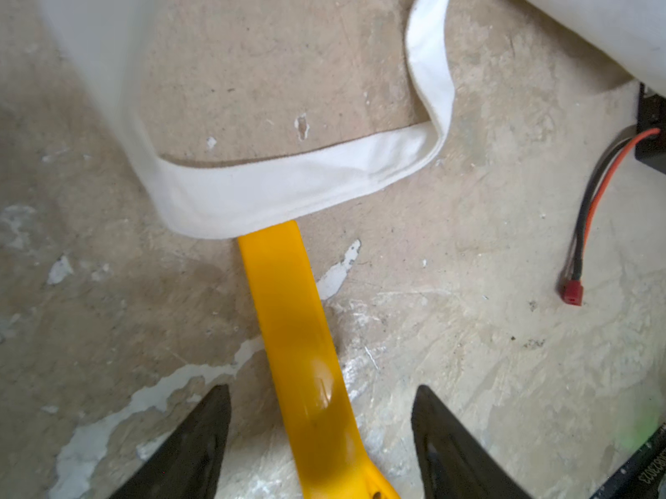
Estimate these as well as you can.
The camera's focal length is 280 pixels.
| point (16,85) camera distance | 8.6 cm. |
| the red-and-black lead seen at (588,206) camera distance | 18.7 cm. |
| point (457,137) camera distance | 15.1 cm. |
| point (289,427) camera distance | 10.6 cm. |
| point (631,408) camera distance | 20.8 cm. |
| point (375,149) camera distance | 13.3 cm. |
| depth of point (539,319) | 17.4 cm. |
